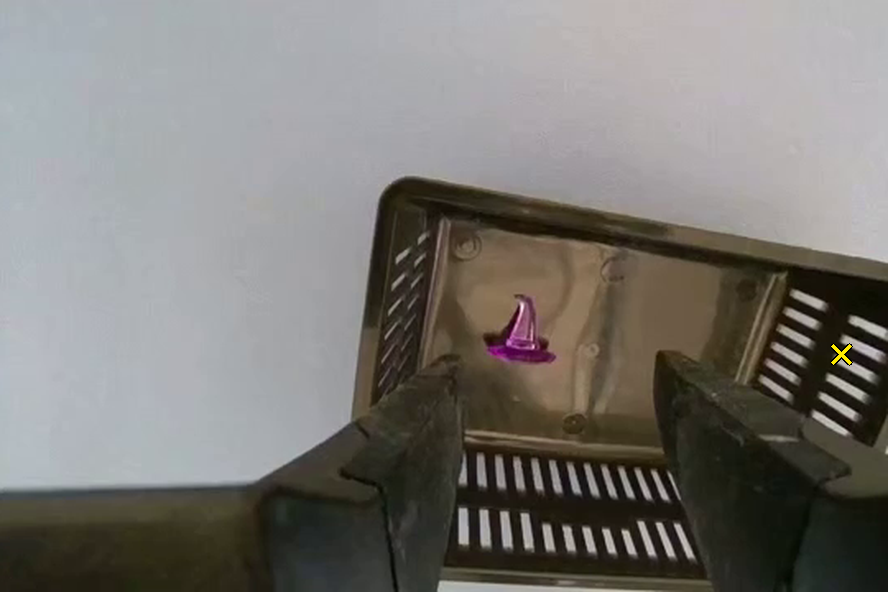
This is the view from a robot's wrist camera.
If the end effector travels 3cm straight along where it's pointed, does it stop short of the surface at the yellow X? Yes
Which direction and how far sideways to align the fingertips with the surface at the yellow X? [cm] Right by 9.4cm
